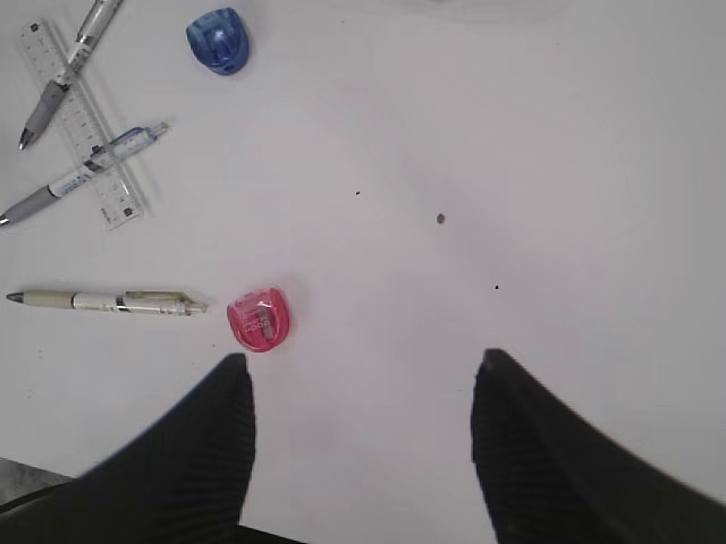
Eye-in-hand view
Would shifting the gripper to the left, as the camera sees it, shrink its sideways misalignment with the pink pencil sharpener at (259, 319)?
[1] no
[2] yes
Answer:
[2] yes
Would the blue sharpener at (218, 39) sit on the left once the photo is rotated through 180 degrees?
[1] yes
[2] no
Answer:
[2] no
